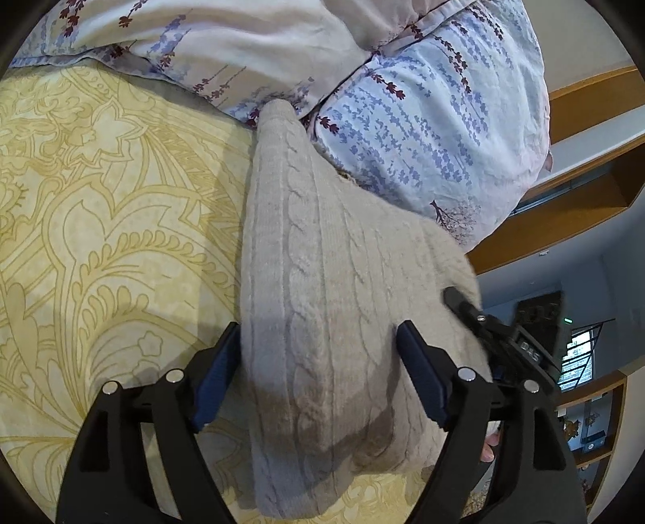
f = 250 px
sensor-to-floral pillow at (423, 121) distance: 7.4 inches.
pixel (404, 156) depth (from camera): 8.2 inches.
pixel (250, 143) range from camera: 6.4 inches.
the floral pillow at (423, 121) distance from pixel (196, 135): 7.5 inches.
depth of pixel (279, 310): 3.5 inches.
